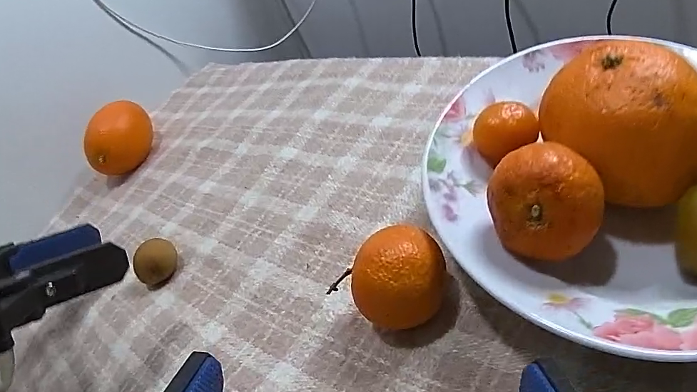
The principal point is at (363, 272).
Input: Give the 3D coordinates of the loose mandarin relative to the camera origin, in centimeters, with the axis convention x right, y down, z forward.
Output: (1.0, 1.0, 14.4)
